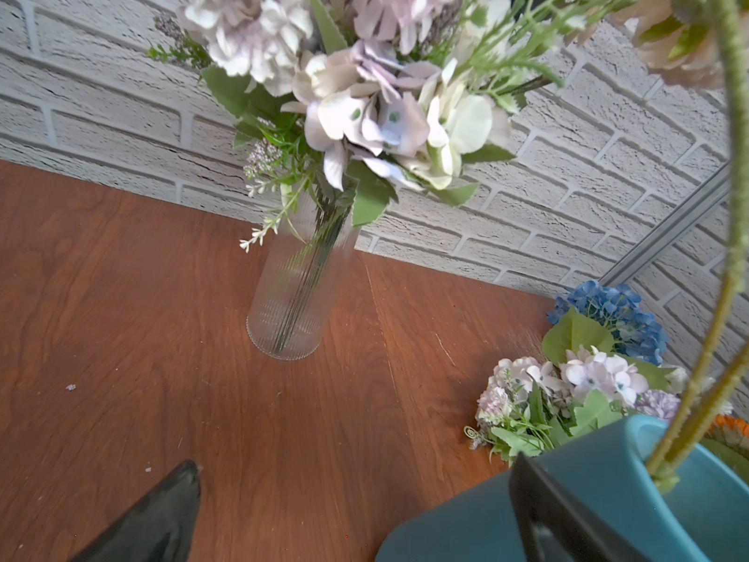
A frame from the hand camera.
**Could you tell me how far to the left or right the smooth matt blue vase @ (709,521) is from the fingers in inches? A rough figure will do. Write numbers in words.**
Right by six inches.

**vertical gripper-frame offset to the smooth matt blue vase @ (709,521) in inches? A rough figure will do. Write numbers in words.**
Down by two inches.

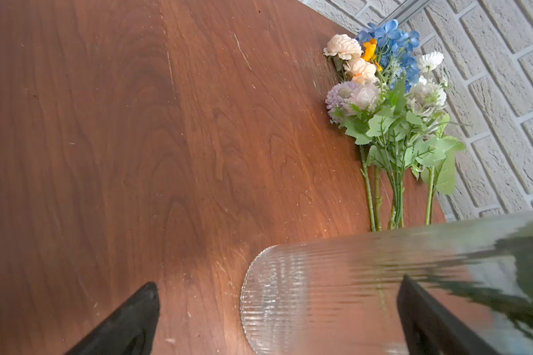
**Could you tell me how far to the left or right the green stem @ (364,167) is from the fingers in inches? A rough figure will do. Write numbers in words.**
Right by five inches.

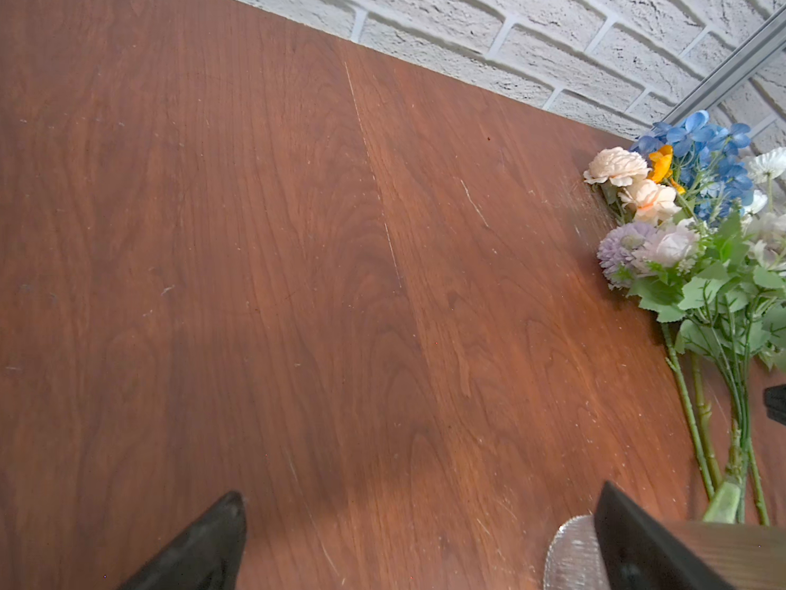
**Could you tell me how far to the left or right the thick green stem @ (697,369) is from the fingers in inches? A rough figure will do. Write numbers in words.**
Right by eleven inches.

